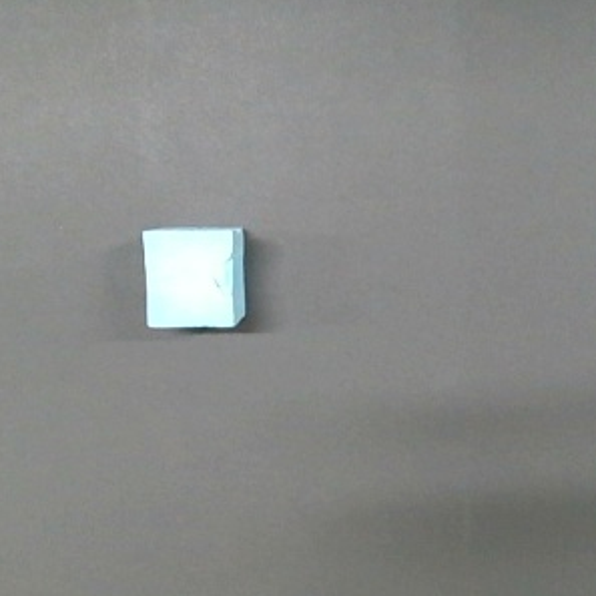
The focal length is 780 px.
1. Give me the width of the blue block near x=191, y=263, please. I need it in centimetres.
6.2
